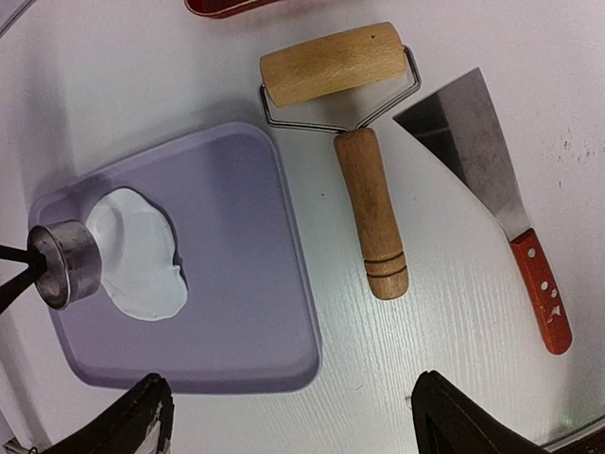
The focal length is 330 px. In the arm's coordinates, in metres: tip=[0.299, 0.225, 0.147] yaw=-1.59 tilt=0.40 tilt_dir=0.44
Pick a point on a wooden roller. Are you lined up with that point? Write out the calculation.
Wooden roller: at (345, 61)
Going straight down, the gripper lands at: (336, 275)
Error right in the picture: about 0.009 m
Error up in the picture: about 0.145 m
Picture right, in the arm's axes = (cos(yaw), sin(yaw)) = (cos(-1.59), sin(-1.59)) = (-0.019, -1.000)
Picture up, in the arm's axes = (-sin(yaw), cos(yaw)) = (1.000, -0.019)
Move = error right * picture right + error up * picture up = 0.009 * (-0.019, -1.000) + 0.145 * (1.000, -0.019) = (0.145, -0.012) m
Goal = tip + move = (0.299, 0.225) + (0.145, -0.012) = (0.444, 0.213) m
Distance to move = sqrt(0.145^2 + (-0.012)^2) = 0.145 m
Lined up (within 0.02 m)? 0.145 >= 0.02, so no
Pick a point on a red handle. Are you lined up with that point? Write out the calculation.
Red handle: at (532, 262)
Going straight down, the gripper lands at: (336, 275)
Error right in the picture: about 0.152 m
Error up in the picture: about 0.013 m
Picture right, in the arm's axes = (cos(yaw), sin(yaw)) = (cos(-1.59), sin(-1.59)) = (-0.019, -1.000)
Picture up, in the arm's axes = (-sin(yaw), cos(yaw)) = (1.000, -0.019)
Move = error right * picture right + error up * picture up = 0.152 * (-0.019, -1.000) + 0.013 * (1.000, -0.019) = (0.010, -0.152) m
Goal = tip + move = (0.299, 0.225) + (0.010, -0.152) = (0.309, 0.073) m
Distance to move = sqrt(0.010^2 + (-0.152)^2) = 0.152 m
Lined up (within 0.02 m)? 0.152 >= 0.02, so no
